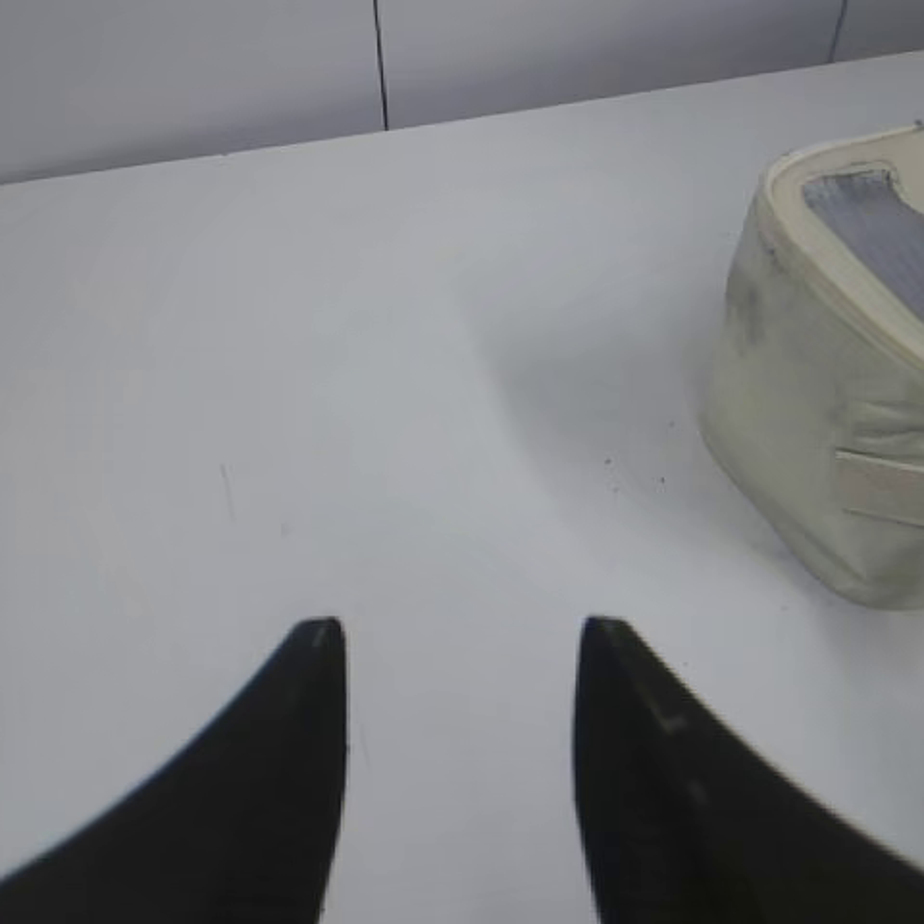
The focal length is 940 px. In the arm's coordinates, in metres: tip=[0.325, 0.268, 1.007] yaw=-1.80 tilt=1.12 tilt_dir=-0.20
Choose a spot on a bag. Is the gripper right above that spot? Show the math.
Bag: pixel (878, 409)
Going straight down, the gripper lands: below the image
Offset right in the image: about 0.149 m
Offset up in the image: about 0.187 m
Image right, in the arm's axes = (cos(yaw), sin(yaw)) = (cos(-1.80), sin(-1.80)) = (-0.227, -0.974)
Image up, in the arm's axes = (-sin(yaw), cos(yaw)) = (0.974, -0.227)
Move = offset right * image right + offset up * image up = 0.149 * (-0.227, -0.974) + 0.187 * (0.974, -0.227) = (0.148, -0.188) m
Target = tip + move = (0.325, 0.268) + (0.148, -0.188) = (0.473, 0.080) m
Length of the move = sqrt(0.148^2 + (-0.188)^2) = 0.239 m
Lined up (within 0.02 m)? 0.239 >= 0.02, so no
